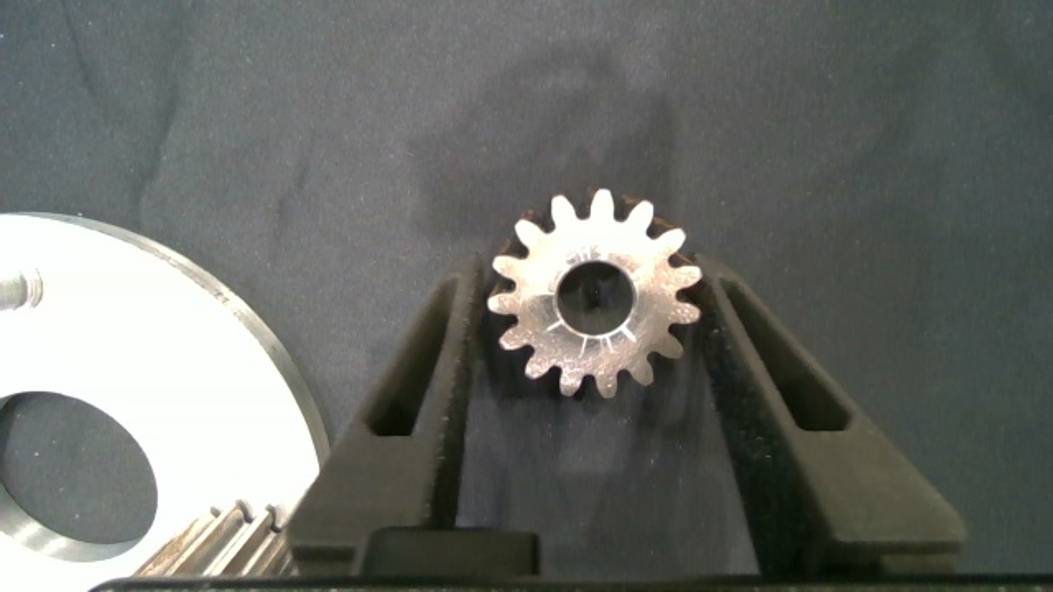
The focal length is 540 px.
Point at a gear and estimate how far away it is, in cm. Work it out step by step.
Location: (598, 254)
Edges: (558, 365), (640, 202)
Size in the image = sqrt((640 - 558)**2 + (365 - 202)**2) = 182 px
Physical size ~ 3.8 cm
Depth = focal length * physical size / size in the image = 540 * 3.8 / 182 = 11.3 cm
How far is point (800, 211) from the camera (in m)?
0.123
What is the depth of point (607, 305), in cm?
12.1
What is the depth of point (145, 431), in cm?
13.6
